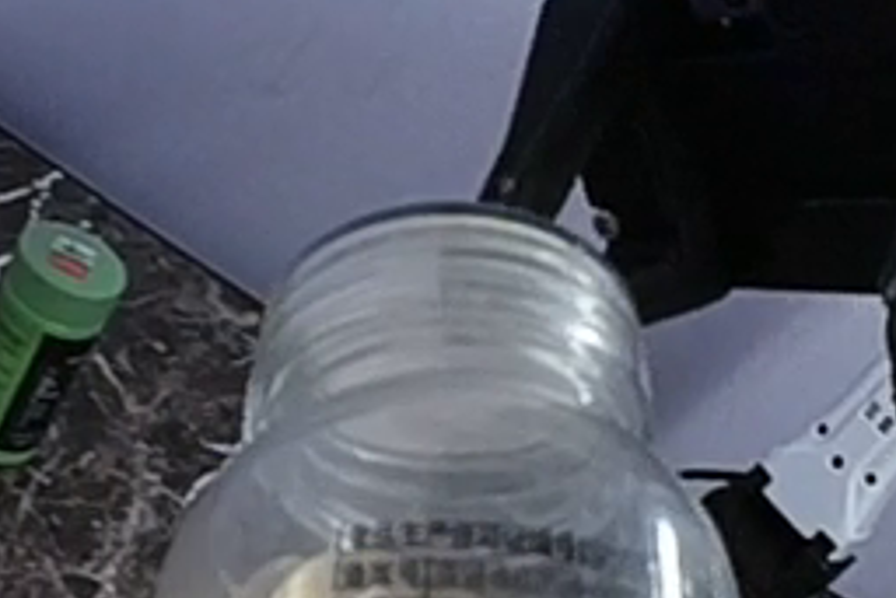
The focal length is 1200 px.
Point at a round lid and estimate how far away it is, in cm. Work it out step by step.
Location: (68, 281)
Opposite edges: (15, 261), (121, 296)
Span in pixels = sqrt((121 - 15)**2 + (296 - 261)**2) = 112 px
Real span ~ 4.7 cm
Depth = focal length * real span / span in pixels = 1200 * 4.7 / 112 = 50.4 cm
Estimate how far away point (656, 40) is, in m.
0.224
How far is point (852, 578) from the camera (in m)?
0.831
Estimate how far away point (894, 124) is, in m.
0.203
